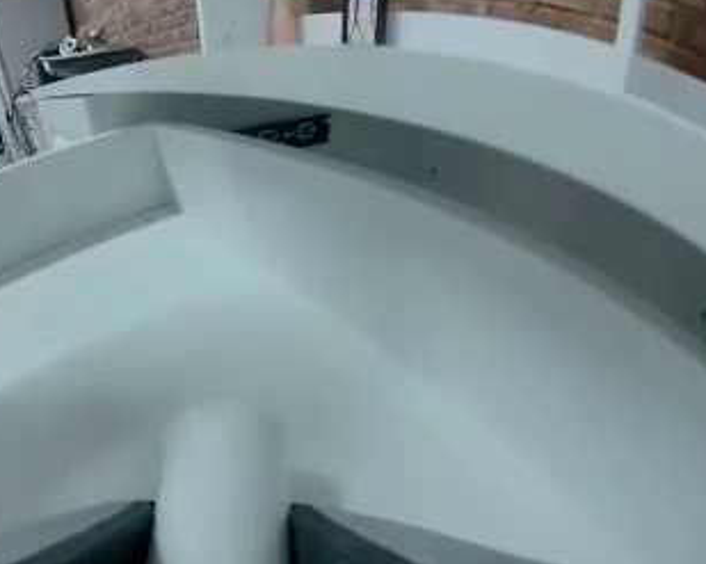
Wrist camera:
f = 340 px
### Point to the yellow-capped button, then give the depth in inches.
no yellow-capped button in this image

### Please compute the straight-line distance between the spot at pixel 39,325 and the spot at pixel 263,42.
33in

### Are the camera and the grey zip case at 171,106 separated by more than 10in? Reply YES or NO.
no grey zip case visible

